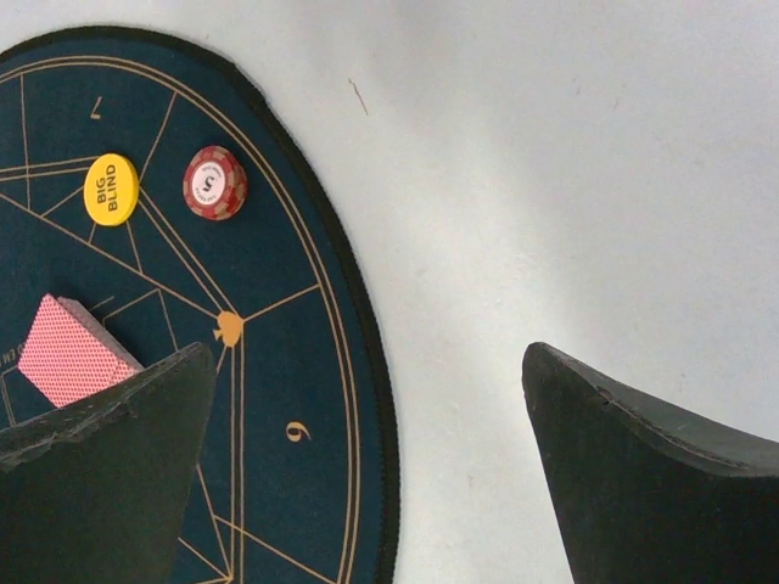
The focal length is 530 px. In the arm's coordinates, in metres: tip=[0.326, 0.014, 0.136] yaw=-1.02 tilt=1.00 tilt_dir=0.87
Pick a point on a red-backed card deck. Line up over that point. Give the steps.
Red-backed card deck: pixel (74, 361)
Spot straight below the gripper: (481, 336)
Gap right in the picture ≈ -0.278 m
Gap up in the picture ≈ -0.019 m
Picture right, in the arm's axes = (cos(yaw), sin(yaw)) = (cos(-1.02), sin(-1.02)) = (0.523, -0.852)
Picture up, in the arm's axes = (-sin(yaw), cos(yaw)) = (0.852, 0.523)
Move = gap right × picture right + gap up × picture up = -0.278 × (0.523, -0.852) + (-0.019) × (0.852, 0.523) = (-0.162, 0.227) m
Target = tip + move = (0.326, 0.014) + (-0.162, 0.227) = (0.164, 0.241) m
Distance to move = √((-0.162)² + 0.227²) = 0.279 m
Lined up already (within 0.02 m)? 0.279 ≥ 0.02, so no
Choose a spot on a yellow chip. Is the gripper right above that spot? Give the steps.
Yellow chip: pixel (111, 181)
Spot straight below the gripper: (481, 336)
Gap right in the picture ≈ -0.252 m
Gap up in the picture ≈ 0.106 m
Picture right, in the arm's axes = (cos(yaw), sin(yaw)) = (cos(-1.02), sin(-1.02)) = (0.523, -0.852)
Picture up, in the arm's axes = (-sin(yaw), cos(yaw)) = (0.852, 0.523)
Move = gap right × picture right + gap up × picture up = -0.252 × (0.523, -0.852) + 0.106 × (0.852, 0.523) = (-0.041, 0.270) m
Target = tip + move = (0.326, 0.014) + (-0.041, 0.270) = (0.285, 0.284) m
Distance to move = √((-0.041)² + 0.270²) = 0.273 m
Lined up (within 0.02 m)? 0.273 ≥ 0.02, so no
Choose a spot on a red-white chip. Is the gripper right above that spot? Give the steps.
Red-white chip: pixel (214, 175)
Spot straight below the gripper: (481, 336)
Gap right in the picture ≈ -0.154 m
Gap up in the picture ≈ 0.096 m
Picture right, in the arm's axes = (cos(yaw), sin(yaw)) = (cos(-1.02), sin(-1.02)) = (0.523, -0.852)
Picture up, in the arm's axes = (-sin(yaw), cos(yaw)) = (0.852, 0.523)
Move = gap right × picture right + gap up × picture up = -0.154 × (0.523, -0.852) + 0.096 × (0.852, 0.523) = (0.001, 0.181) m
Target = tip + move = (0.326, 0.014) + (0.001, 0.181) = (0.327, 0.195) m
Distance to move = √(0.001² + 0.181²) = 0.181 m
Lined up (within 0.02 m)? 0.181 ≥ 0.02, so no
